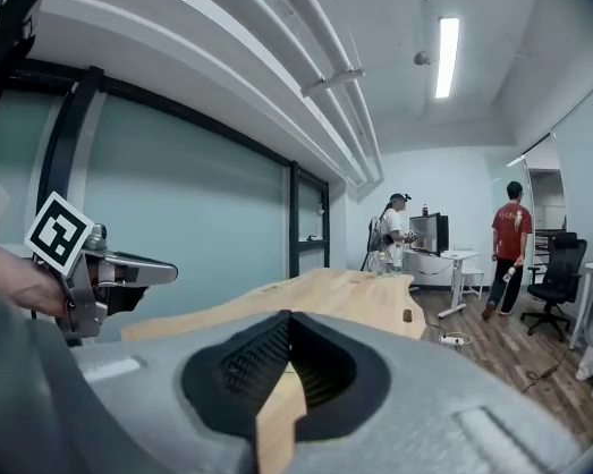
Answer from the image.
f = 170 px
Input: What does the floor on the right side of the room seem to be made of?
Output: Wood or wood-look planks
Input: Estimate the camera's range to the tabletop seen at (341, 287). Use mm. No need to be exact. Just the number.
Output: 942
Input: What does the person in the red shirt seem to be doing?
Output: Walking through the room
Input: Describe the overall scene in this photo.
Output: A wide-angle view from a gripper shows a room with a light wooden table, frosted panels on the left and pipes along the ceiling. Two people are in the background, one in a white top and cap near a monitor and one in a red shirt near a black office chair. Another handheld gripper with a square black-and-white marker is visible on the left.
